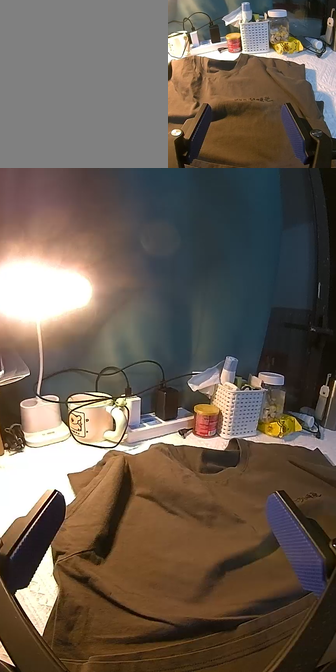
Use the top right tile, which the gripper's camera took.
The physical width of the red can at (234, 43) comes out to 2 inches.
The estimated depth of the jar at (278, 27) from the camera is 17 inches.
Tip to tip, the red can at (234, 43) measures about 3 inches.
